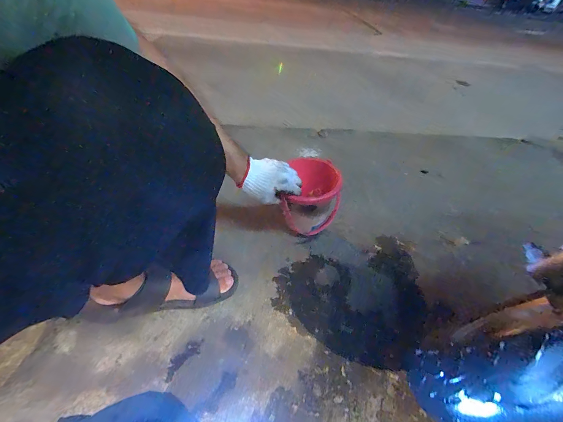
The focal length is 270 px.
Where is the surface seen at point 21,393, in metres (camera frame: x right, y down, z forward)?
(-0.373, 0.264, 0.392)

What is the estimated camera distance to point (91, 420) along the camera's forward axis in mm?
376

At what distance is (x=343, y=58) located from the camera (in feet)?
3.63

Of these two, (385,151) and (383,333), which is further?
(385,151)

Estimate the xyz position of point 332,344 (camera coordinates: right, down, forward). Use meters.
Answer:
(0.092, 0.241, 0.471)

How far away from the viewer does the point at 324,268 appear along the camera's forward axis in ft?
2.00

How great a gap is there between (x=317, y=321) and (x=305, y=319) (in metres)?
0.02

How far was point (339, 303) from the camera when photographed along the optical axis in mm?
539

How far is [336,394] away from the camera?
16.12 inches

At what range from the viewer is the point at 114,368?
0.42m

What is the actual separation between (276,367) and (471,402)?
0.29 metres

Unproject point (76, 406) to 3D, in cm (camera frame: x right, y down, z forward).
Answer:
(-28.9, 27.8, 38.2)

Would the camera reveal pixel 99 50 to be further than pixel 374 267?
No

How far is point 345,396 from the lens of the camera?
408mm

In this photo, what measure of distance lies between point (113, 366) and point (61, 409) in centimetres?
7.2

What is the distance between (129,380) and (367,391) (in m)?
0.37

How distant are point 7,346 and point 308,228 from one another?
553 mm

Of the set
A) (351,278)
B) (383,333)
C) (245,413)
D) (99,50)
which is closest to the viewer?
(99,50)

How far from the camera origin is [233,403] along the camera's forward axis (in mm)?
394

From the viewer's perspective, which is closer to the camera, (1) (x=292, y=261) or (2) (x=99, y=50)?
(2) (x=99, y=50)

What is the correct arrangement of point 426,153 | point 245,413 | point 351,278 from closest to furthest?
point 245,413, point 351,278, point 426,153

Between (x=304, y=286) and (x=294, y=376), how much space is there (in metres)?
0.17

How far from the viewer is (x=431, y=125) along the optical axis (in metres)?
1.07
